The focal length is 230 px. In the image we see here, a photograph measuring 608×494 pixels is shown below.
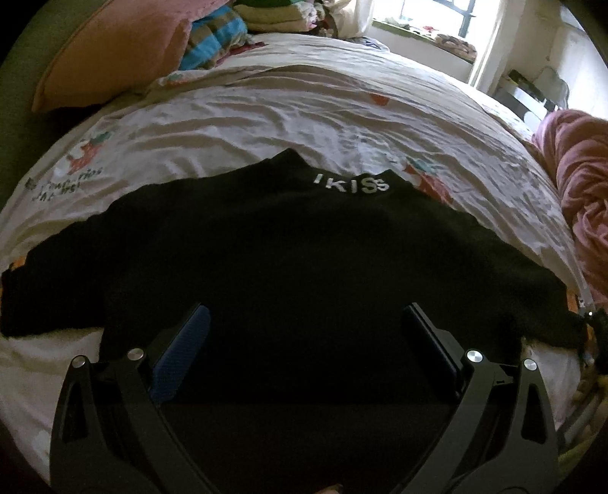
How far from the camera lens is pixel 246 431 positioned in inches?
4.42

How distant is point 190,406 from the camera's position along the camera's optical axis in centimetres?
11.8

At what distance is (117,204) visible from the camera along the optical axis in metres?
0.204

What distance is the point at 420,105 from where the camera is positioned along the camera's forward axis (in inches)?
18.20

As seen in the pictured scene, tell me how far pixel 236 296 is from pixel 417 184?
0.879 feet

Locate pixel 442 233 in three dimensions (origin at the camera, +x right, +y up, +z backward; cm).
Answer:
(15.3, 1.0, -22.8)

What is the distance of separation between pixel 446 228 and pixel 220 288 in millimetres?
241

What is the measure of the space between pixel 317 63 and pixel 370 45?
157.5cm

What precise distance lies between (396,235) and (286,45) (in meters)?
1.032

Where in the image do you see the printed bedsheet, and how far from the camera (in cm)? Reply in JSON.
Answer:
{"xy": [236, 125], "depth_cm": 31.4}

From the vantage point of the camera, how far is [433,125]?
39.8 centimetres

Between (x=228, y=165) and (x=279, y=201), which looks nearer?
(x=279, y=201)

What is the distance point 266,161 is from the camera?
250 mm

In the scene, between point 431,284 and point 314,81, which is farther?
point 314,81

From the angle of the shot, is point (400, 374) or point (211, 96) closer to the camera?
point (400, 374)

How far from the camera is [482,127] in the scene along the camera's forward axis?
506 millimetres

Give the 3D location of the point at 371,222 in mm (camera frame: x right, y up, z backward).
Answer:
(68, 20, -228)

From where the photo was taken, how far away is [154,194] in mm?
216
